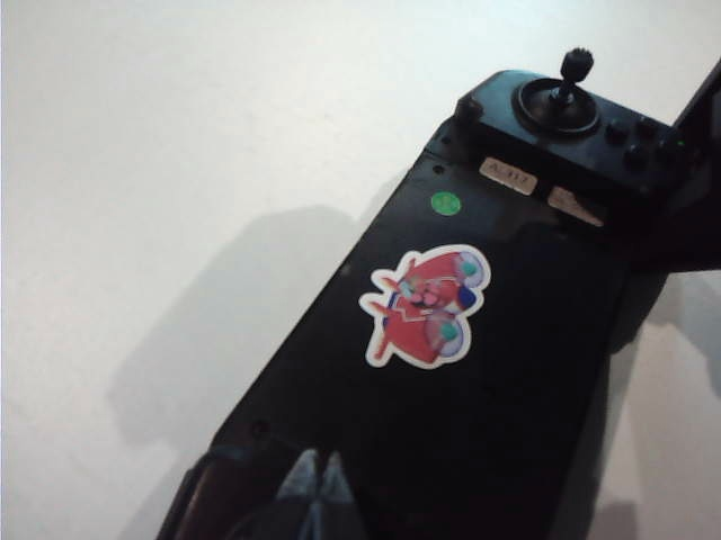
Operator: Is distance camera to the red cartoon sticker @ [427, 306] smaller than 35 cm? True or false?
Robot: true
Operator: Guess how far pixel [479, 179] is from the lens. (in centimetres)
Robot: approx. 17.7 cm
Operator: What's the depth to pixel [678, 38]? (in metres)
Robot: approx. 0.290 m
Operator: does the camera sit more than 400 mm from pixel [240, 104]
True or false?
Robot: false
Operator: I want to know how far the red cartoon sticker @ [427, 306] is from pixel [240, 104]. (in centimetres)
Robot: approx. 12.2 cm
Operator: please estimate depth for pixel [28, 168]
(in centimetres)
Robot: approx. 17.7 cm
